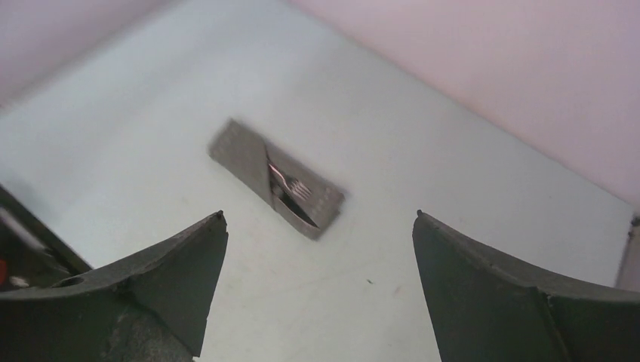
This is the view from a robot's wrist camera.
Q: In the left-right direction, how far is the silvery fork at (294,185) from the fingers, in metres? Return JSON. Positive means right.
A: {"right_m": -0.047}
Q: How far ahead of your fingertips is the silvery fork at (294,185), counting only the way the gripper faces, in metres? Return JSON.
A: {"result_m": 0.272}
